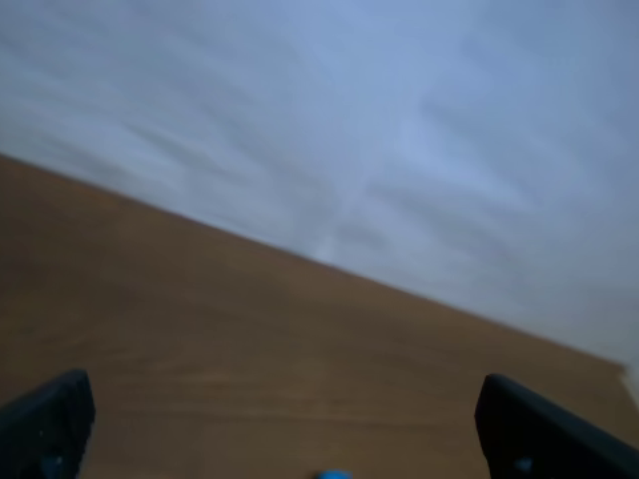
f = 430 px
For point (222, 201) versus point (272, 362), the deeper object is point (222, 201).
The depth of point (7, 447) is 67 mm.
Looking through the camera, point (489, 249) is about 767 mm away.
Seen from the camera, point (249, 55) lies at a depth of 524 mm.
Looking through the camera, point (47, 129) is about 550 mm away.
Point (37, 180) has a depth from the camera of 558 mm.
